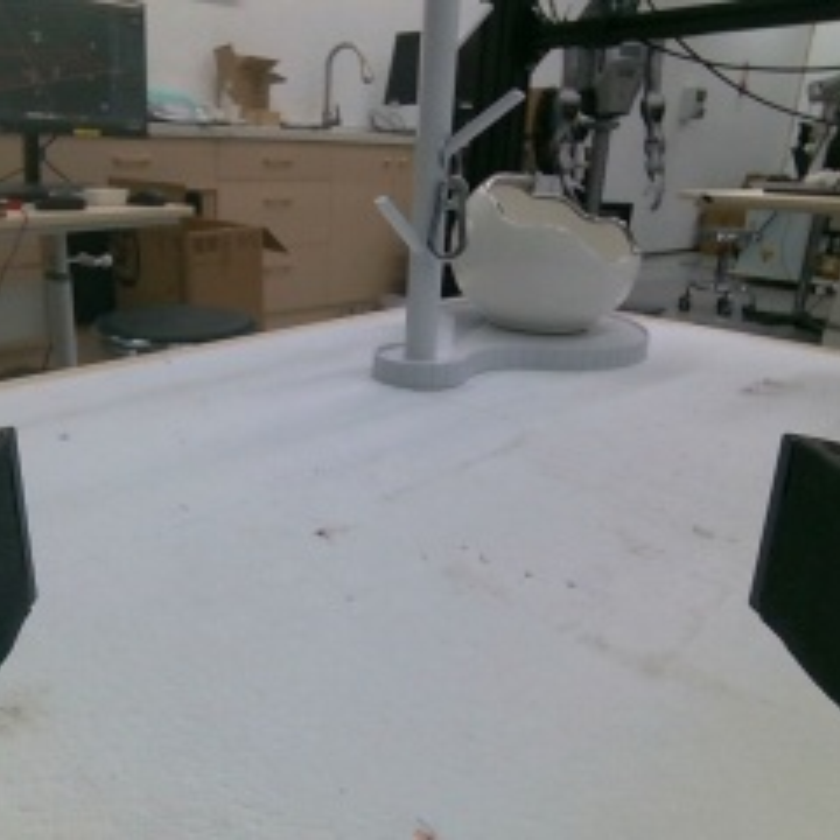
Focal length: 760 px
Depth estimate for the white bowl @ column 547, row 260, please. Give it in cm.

50.8 centimeters.

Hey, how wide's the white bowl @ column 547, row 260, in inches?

4.7 inches.

